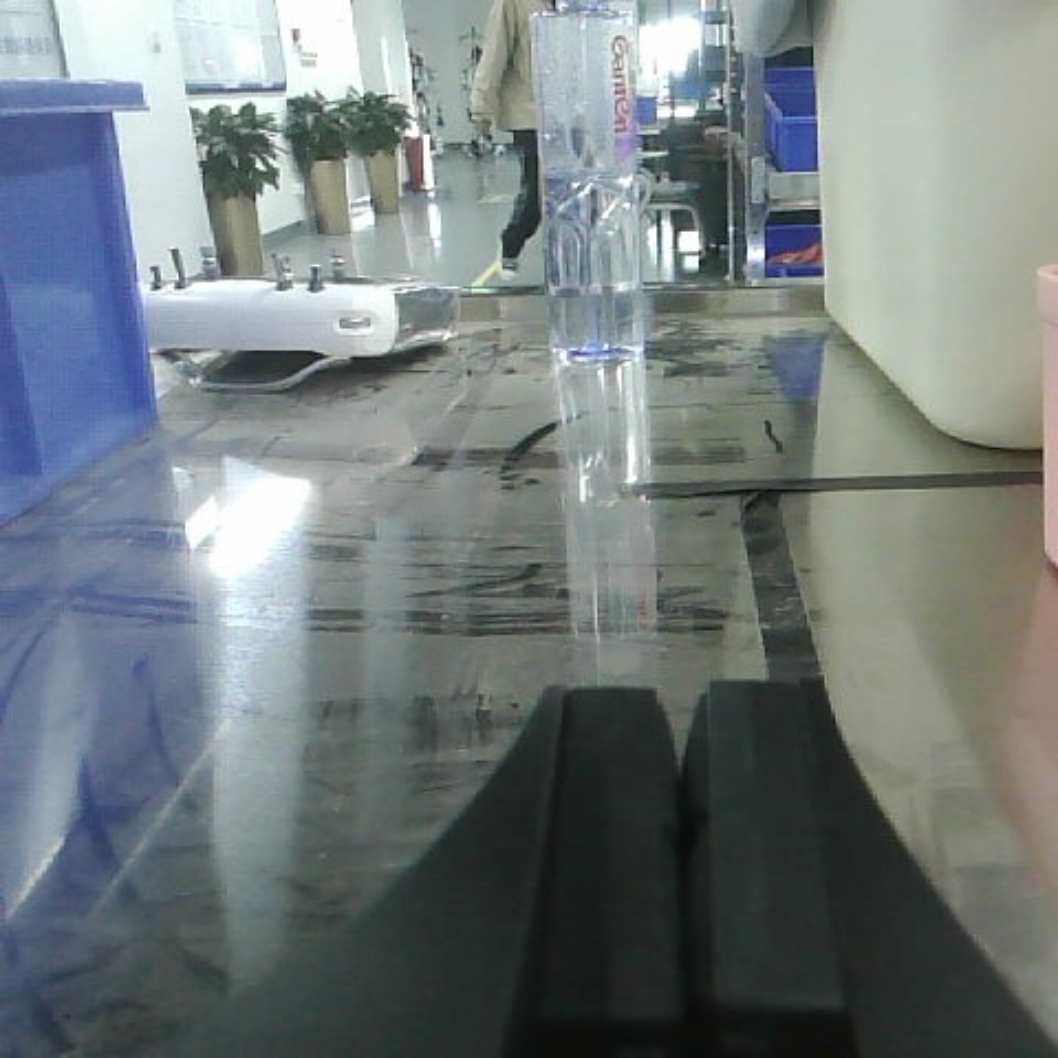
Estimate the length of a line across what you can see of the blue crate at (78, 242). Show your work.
Physical size ≈ 16.0 cm
Endpoints: (78, 82), (78, 470)
Size in pixels = 470 − 82 = 388 px
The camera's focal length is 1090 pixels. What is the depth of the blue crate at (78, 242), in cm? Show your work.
Depth = focal length × physical size / size in pixels = 1090 × 16.0 / 388 = 44.9 cm
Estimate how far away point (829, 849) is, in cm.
8.3
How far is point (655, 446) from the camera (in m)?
0.513
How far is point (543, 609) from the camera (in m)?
0.354
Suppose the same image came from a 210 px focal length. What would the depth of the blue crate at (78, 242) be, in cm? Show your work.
Depth = focal length × physical size / size in pixels = 210 × 16.0 / 388 = 8.7 cm
